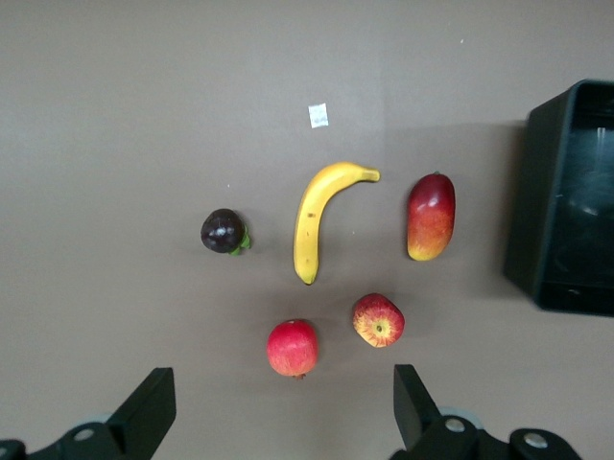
**How wide do my fingers need to spread to hold the red apple at pixel 378,318?
A. 0.157 m B. 0.335 m C. 0.073 m**
C. 0.073 m

**Quick check: how far is the red apple at pixel 378,318 from the banana at pixel 342,174?
A. 0.202 m B. 0.333 m**
A. 0.202 m

